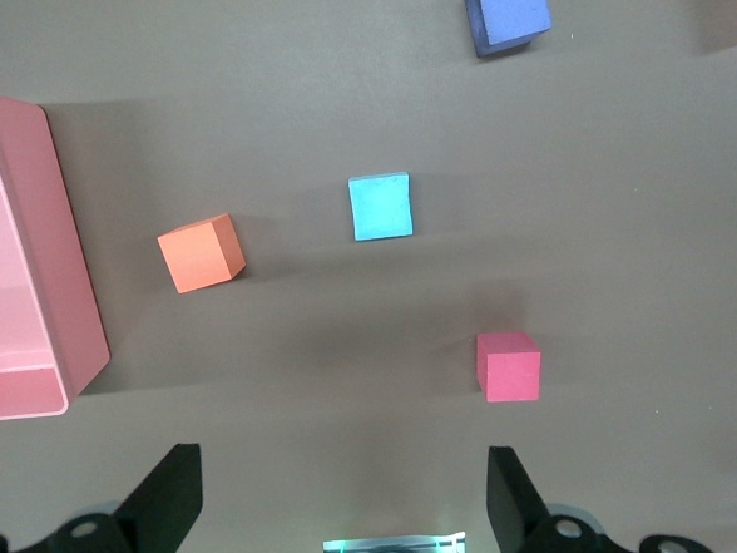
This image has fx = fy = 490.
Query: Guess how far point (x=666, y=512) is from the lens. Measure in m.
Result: About 0.648 m
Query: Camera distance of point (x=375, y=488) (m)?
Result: About 0.640 m
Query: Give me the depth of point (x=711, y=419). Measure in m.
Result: About 0.610 m
